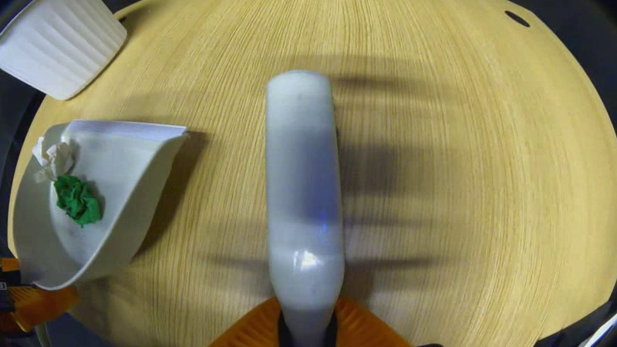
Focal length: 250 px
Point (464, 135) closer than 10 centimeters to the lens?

No

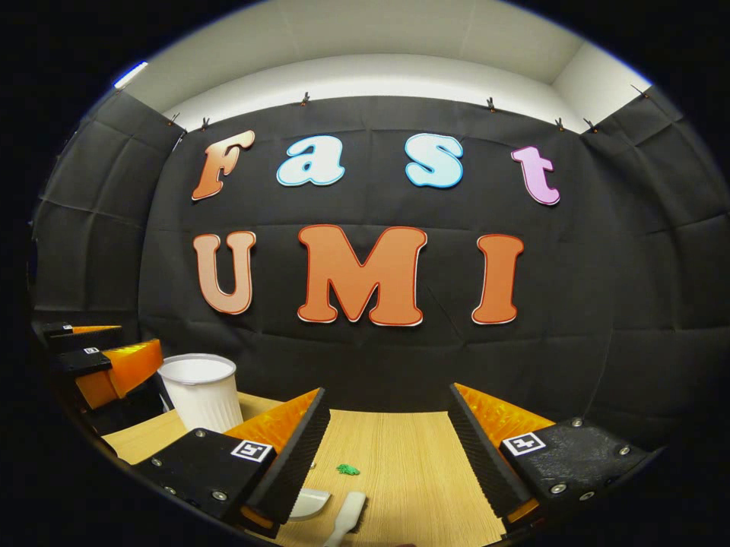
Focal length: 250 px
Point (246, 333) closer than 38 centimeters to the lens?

No

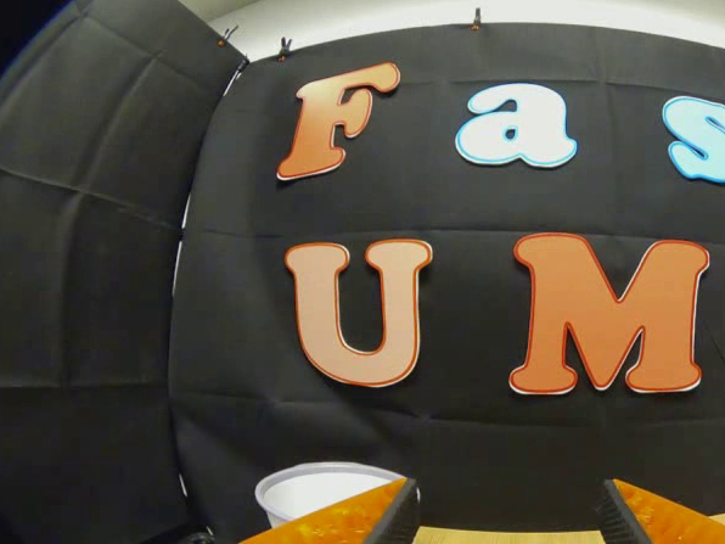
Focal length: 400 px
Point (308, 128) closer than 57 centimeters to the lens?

No

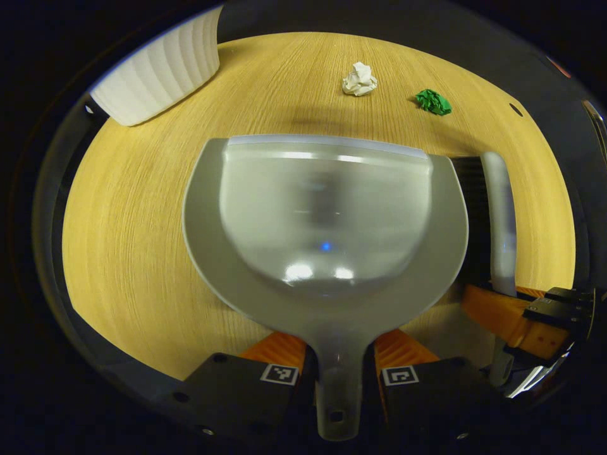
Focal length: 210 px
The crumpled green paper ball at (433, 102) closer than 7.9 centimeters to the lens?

No

